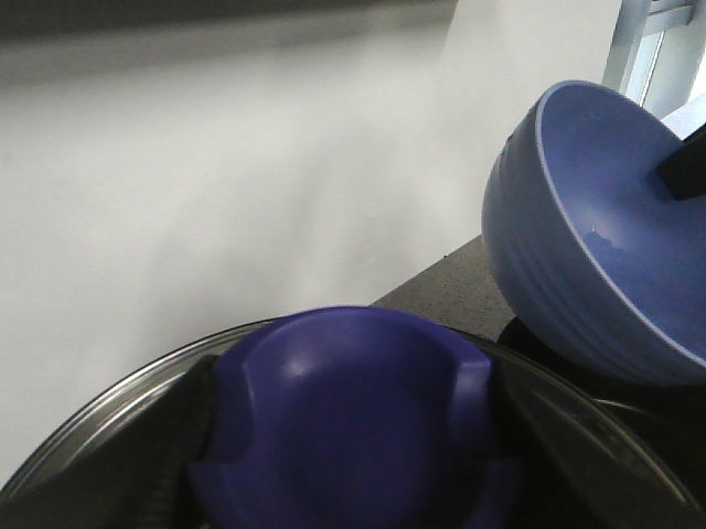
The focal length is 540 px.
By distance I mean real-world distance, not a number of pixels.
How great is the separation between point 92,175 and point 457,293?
371 mm

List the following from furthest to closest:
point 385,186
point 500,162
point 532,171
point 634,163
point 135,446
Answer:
point 385,186, point 634,163, point 500,162, point 532,171, point 135,446

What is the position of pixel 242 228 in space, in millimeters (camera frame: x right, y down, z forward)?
(-78, -9, 378)

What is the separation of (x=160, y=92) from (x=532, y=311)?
22.4 cm

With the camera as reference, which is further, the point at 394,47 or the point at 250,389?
the point at 394,47

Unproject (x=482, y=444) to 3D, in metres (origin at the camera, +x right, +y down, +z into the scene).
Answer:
(0.022, 0.034, 0.093)

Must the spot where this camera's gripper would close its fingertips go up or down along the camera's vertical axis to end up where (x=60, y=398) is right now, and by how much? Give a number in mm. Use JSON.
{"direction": "down", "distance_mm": 61}

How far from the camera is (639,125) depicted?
0.302 meters

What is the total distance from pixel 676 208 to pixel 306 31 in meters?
0.247

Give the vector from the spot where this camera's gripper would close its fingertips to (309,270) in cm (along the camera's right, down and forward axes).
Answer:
(-3.6, -1.0, 33.2)

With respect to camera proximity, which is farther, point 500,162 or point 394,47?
point 394,47

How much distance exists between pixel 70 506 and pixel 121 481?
0.010 m

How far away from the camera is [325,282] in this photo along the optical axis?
47.2 cm

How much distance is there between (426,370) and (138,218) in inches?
10.27

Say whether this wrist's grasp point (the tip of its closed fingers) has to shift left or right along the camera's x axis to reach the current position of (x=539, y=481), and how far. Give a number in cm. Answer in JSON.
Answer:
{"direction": "right", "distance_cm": 2.8}

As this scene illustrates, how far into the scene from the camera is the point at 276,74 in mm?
348

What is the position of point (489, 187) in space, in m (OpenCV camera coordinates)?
(0.067, -0.027, 0.270)

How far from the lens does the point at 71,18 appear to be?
0.256 metres

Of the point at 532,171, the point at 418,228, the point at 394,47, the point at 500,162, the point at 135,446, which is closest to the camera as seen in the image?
the point at 135,446

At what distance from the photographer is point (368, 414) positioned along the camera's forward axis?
0.097 metres

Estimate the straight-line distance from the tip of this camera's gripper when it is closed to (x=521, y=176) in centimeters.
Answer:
15.2

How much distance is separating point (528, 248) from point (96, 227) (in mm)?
228

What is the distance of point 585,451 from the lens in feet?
0.262

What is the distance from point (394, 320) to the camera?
106mm

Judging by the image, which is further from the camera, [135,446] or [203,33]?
[203,33]

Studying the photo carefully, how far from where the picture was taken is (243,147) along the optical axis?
0.351 metres

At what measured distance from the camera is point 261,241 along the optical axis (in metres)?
0.396
